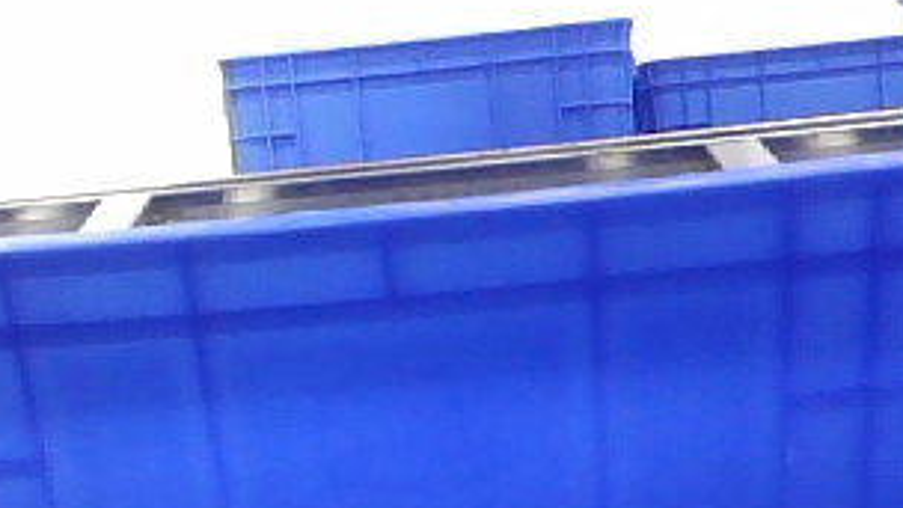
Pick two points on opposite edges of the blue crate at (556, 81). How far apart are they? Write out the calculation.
Real size ~ 41.2 cm
Edge pixels: (230, 117), (629, 76)
Size in pixels = sqrt((629 - 230)**2 + (117 - 76)**2) = 401 px
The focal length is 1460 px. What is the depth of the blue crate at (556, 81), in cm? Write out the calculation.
Distance from the camera = focal length * real size / size in pixels = 1460 * 41.2 / 401 = 150.0 cm
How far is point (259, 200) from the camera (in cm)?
117.1
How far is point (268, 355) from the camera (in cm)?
51.4
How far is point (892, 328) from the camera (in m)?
0.505
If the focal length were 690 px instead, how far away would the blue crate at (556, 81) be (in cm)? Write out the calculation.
Distance from the camera = focal length * real size / size in pixels = 690 * 41.2 / 401 = 70.9 cm
